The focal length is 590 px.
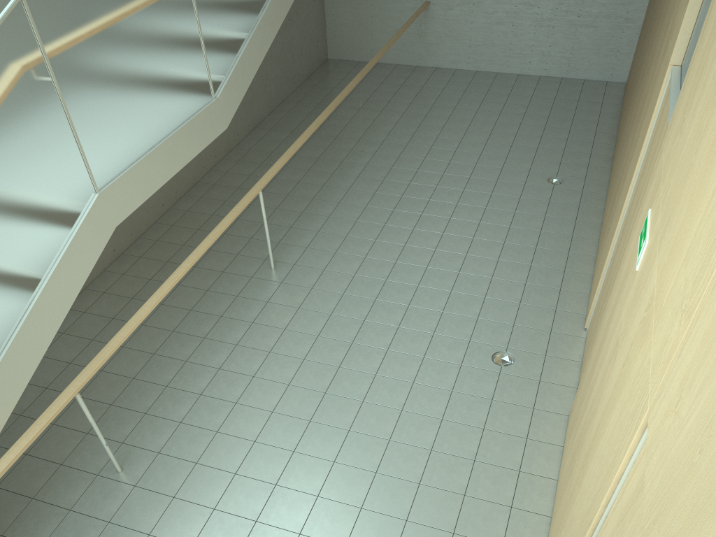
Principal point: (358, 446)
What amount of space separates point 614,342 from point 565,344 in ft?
7.19

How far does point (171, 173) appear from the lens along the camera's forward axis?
14.1ft

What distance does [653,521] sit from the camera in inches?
57.4

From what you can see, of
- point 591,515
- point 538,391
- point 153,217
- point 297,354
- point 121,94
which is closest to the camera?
point 591,515

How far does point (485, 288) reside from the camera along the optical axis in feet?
18.5

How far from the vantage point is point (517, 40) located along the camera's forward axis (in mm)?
8764

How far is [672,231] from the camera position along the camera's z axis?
7.08ft

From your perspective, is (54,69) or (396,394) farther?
(396,394)

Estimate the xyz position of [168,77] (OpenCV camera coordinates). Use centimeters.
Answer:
(-129, -252, 405)

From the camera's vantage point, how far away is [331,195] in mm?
6889

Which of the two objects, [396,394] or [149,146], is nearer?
[149,146]

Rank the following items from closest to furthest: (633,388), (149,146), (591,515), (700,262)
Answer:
(700,262) → (633,388) → (591,515) → (149,146)

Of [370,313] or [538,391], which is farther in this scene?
[370,313]

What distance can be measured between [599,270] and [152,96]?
370 centimetres

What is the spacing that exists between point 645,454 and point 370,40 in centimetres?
998

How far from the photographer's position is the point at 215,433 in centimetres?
458

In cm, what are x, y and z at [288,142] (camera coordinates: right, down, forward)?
(-92, -401, 784)

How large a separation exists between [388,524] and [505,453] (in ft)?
3.47

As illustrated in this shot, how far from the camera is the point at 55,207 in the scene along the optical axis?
134 inches

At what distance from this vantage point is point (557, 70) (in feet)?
29.1

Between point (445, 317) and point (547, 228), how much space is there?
73.7 inches

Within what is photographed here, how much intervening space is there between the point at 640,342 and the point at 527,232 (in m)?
4.44

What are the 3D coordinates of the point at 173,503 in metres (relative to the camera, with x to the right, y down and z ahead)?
(-1.29, 0.40, 4.16)
